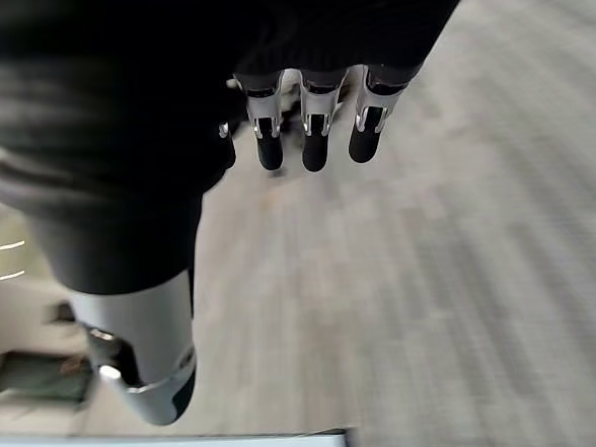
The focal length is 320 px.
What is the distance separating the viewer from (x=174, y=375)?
0.085 metres

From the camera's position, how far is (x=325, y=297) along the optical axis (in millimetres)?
1014

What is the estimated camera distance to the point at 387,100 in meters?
0.151

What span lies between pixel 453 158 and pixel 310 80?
2.711 feet

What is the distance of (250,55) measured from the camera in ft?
0.222

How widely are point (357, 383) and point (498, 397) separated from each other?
1.100ft

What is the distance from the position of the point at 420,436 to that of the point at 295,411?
0.409 meters

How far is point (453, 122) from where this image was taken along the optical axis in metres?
0.903

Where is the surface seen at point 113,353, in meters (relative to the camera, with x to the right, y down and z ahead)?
(-0.045, 0.031, 0.074)

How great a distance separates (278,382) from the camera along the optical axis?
104.2 cm

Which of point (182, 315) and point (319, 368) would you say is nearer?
point (182, 315)

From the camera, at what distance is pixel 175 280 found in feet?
0.247

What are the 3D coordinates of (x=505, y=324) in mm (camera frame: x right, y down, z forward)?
(394, 194, 617)

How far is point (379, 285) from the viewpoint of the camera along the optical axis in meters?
0.880

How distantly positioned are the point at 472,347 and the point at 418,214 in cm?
35.6

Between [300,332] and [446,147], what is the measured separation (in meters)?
0.705

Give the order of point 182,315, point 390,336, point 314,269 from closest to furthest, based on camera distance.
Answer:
1. point 182,315
2. point 390,336
3. point 314,269

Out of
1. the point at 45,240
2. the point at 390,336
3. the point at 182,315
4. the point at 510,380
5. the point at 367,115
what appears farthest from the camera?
the point at 390,336

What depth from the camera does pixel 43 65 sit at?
0.043 metres

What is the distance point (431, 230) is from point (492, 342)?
294 mm

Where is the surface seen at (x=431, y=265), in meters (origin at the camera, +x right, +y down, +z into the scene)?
(0.323, 0.102, 0.787)

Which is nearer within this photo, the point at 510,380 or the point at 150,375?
the point at 150,375

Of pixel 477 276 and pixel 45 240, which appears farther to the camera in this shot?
pixel 477 276
